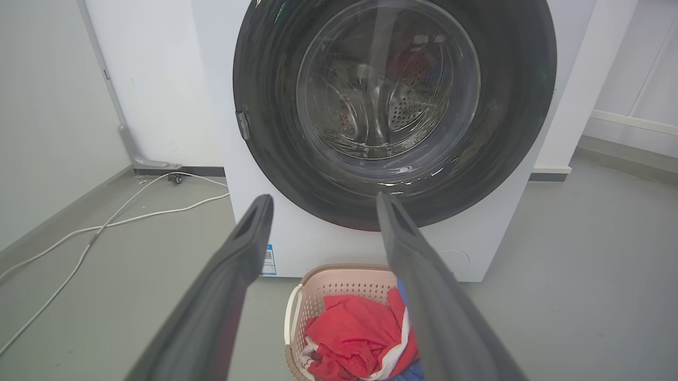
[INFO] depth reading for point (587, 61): 92 cm
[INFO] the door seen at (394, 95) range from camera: 48 cm
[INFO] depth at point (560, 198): 105 cm
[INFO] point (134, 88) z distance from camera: 101 cm
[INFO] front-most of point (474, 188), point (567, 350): Point (474, 188)
